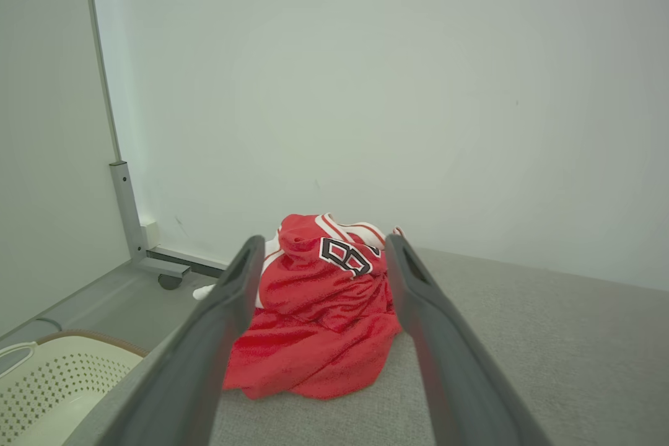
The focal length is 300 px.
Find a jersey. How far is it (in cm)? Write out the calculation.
Position in the image: (322, 322)
Endpoints: (299, 394), (353, 224)
Size in pixels = √((353 - 299)² + (394 - 224)²) = 178 px
Physical size ≈ 16.5 cm
Distance = focal length · physical size / size in pixels = 300 · 16.5 / 178 = 27.8 cm
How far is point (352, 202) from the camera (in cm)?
72.7
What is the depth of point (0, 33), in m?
0.53
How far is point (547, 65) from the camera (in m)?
0.52
